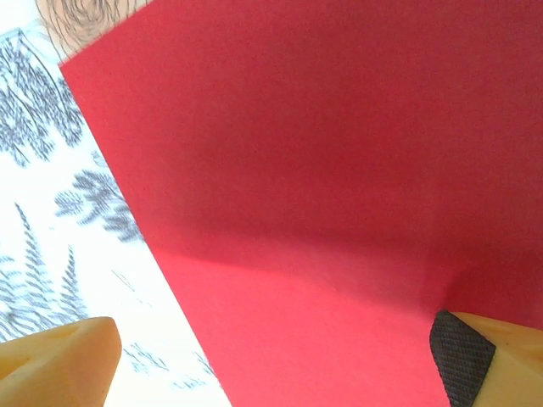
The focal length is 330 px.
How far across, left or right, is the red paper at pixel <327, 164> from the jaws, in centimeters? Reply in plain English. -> The horizontal offset in the image from the tool tip to the red paper at pixel <327, 164> is 1.4 centimeters right.
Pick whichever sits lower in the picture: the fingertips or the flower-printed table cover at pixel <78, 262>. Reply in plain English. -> In the picture, the fingertips appear lower than the flower-printed table cover at pixel <78, 262>.
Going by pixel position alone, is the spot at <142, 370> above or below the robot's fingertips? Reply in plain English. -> The spot at <142, 370> appears below the robot's fingertips in the picture.
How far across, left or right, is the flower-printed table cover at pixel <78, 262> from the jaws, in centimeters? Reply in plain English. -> The horizontal offset in the image from the tool tip to the flower-printed table cover at pixel <78, 262> is 7.9 centimeters left.
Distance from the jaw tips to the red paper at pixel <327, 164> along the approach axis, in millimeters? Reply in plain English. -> The along-axis distance from the fingertips to the red paper at pixel <327, 164> works out to 21 millimeters.
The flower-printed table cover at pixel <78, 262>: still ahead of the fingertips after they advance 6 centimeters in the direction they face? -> No.
